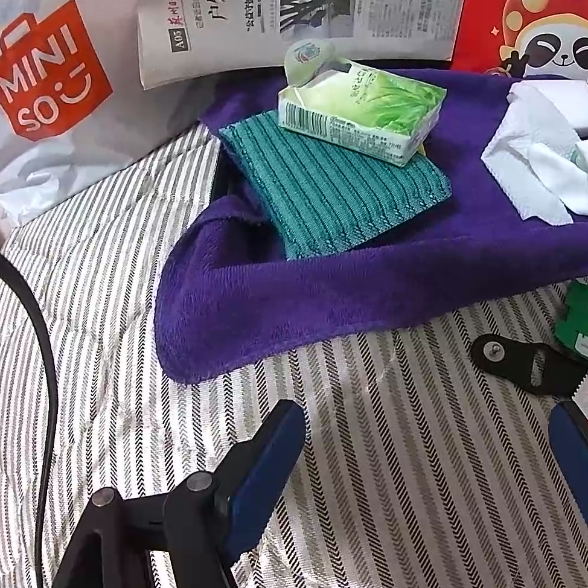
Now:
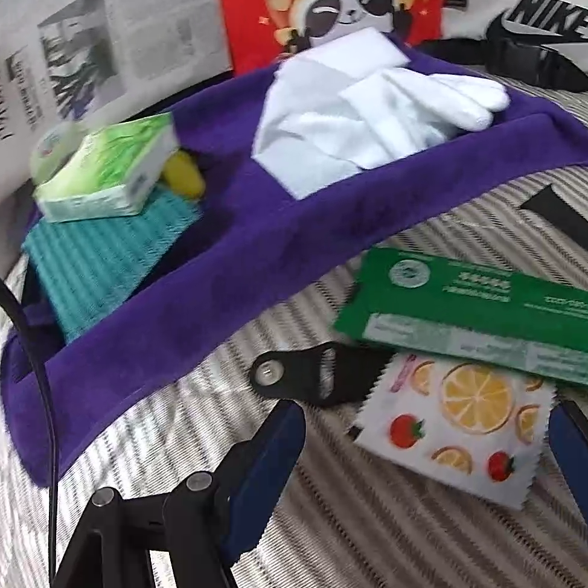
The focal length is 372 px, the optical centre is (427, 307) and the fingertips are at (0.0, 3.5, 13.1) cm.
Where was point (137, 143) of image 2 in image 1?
[424, 105]
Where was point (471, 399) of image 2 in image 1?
out of view
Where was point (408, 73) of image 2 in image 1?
out of view
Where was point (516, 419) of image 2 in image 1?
out of view
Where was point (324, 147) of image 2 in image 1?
[542, 177]
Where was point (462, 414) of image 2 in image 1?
out of view
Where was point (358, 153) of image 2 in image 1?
[570, 196]
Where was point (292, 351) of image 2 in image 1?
[512, 340]
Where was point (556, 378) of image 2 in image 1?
out of view
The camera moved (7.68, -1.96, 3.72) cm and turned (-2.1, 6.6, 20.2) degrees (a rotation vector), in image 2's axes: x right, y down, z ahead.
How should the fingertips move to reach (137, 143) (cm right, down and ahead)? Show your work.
In image 1: (424, 105)
Lens distortion: too large to triangulate
Estimated depth ≈ 12.1 cm
Right of the camera ≈ -13.5 cm
Down from the camera ≈ -7.7 cm
From the fingertips = (right, down, depth) − fingertips = (-13.5, -7.7, 12.1) − (0.0, 3.5, 13.1) = (-13.5, -11.2, -1.0) cm
Between the fingers? no
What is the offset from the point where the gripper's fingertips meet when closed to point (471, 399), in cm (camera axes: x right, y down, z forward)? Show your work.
In image 1: out of view, so can't triangulate
Estimated depth ≈ 12.7 cm
Right of the camera = (x − centre x) × depth ÷ focal length = (471 − 427) × 12.7 ÷ 372 = 1.5 cm
Down from the camera = (y − centre y) × depth ÷ focal length = (399 − 307) × 12.7 ÷ 372 = 3.1 cm
From the fingertips = (right, down, depth) − fingertips = (1.5, 3.1, 12.7) − (0.0, 3.5, 13.1) = (1.5, -0.4, -0.4) cm
Between the fingers? yes
